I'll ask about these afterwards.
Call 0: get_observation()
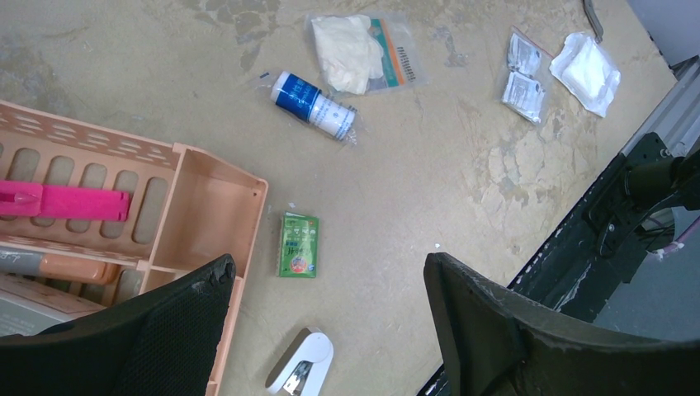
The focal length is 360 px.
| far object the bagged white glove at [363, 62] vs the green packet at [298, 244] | the bagged white glove |
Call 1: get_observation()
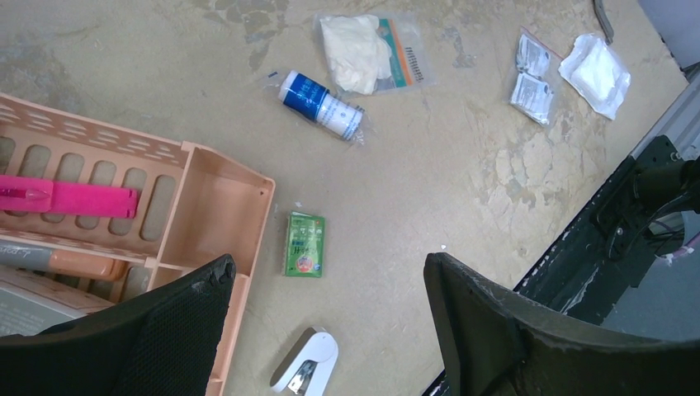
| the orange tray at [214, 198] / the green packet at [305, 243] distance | 4 inches |
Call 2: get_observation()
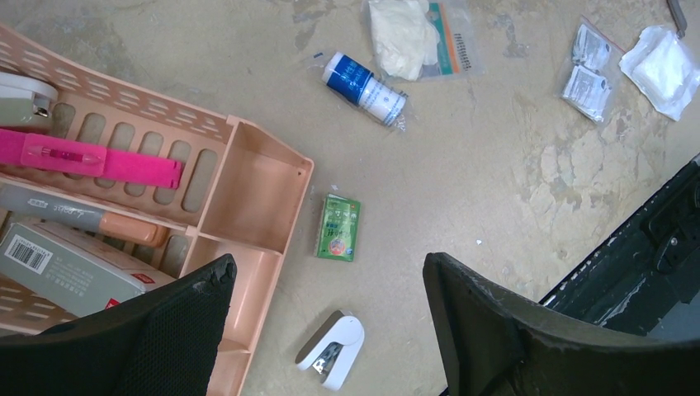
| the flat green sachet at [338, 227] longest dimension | 2 inches |
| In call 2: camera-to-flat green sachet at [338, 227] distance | 13 inches |
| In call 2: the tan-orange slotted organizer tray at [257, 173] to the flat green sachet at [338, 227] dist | 4 inches |
